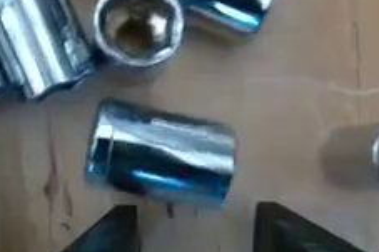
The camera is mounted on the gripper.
(1) So how far away from us is the chrome socket located at (161, 159) in this picture?
Solution: Looks like 0.09 meters.
